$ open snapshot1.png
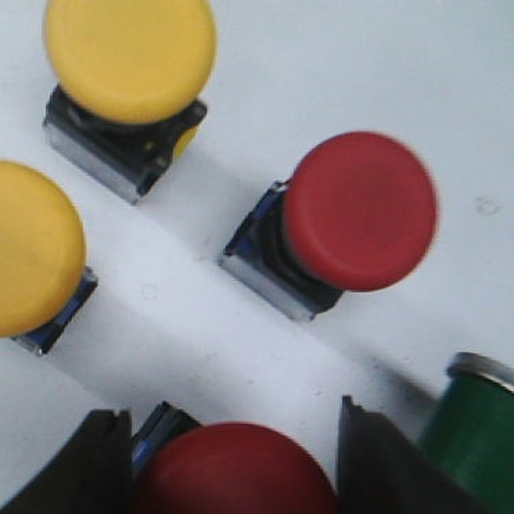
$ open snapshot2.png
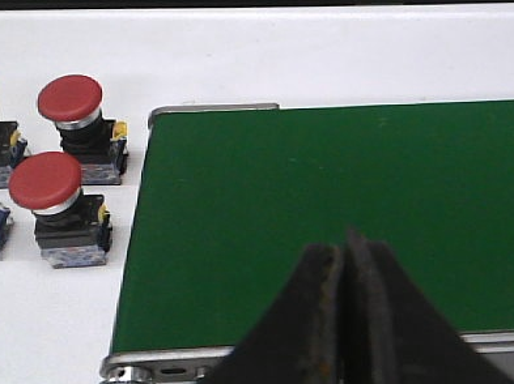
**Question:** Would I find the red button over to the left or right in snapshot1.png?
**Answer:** Right.

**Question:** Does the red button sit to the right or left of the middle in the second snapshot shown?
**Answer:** Left.

